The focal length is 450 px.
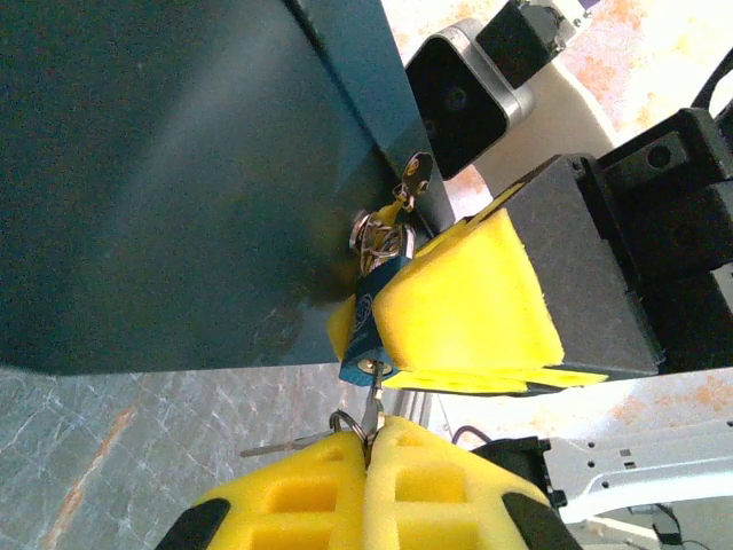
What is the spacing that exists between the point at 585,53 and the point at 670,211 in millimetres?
599

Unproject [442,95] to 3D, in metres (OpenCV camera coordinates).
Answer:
(0.029, -0.064, 0.159)

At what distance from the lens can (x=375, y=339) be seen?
0.098 m

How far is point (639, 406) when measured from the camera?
682mm

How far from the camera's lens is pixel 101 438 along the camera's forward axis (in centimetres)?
16.8

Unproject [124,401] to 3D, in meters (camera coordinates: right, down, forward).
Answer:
(-0.096, 0.051, 0.182)

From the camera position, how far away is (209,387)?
23.2cm

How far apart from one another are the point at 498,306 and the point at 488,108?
3.41 inches

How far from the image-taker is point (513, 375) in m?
0.101

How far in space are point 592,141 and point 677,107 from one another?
581 millimetres

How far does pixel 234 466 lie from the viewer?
23.3cm

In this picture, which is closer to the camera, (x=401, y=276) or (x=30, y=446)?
(x=401, y=276)

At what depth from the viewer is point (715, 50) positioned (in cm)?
56.6

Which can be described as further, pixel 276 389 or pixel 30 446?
pixel 276 389

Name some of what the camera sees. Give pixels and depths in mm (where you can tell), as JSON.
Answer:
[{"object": "key", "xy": [373, 401]}, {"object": "padlock", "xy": [364, 330], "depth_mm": 103}, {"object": "dark blue box", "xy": [172, 172]}]

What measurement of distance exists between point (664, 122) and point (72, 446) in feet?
0.707

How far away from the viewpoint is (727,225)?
10.9cm

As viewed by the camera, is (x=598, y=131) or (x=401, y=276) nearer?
(x=401, y=276)
